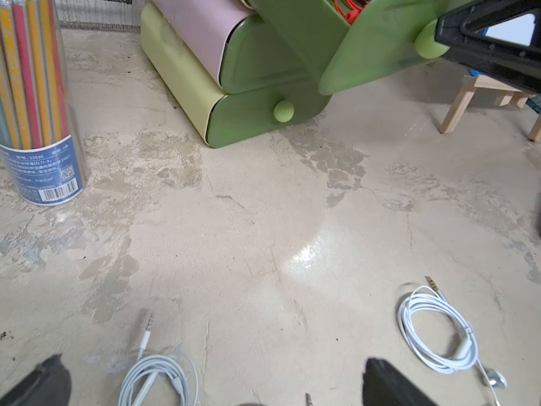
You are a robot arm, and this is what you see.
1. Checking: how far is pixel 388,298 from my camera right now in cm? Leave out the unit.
32.4
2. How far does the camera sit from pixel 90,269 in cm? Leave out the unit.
24.2
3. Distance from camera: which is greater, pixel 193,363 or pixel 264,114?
pixel 264,114
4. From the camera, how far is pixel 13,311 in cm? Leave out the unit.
20.5
